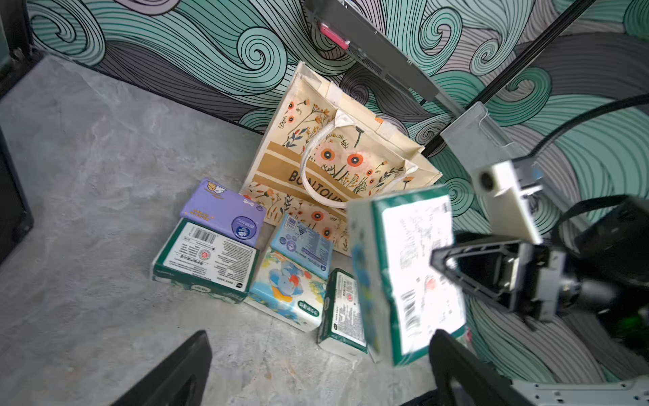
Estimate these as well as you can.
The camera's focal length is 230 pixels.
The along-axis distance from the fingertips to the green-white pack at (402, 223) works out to 10.7 centimetres.
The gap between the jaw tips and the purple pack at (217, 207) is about 37.5 centimetres.
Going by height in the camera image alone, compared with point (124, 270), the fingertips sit lower.
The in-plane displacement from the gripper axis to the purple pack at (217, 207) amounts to 18.7 centimetres left and 10.1 centimetres down.
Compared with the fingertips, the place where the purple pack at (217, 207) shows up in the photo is higher.
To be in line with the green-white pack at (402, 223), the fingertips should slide 7.1 centimetres right.
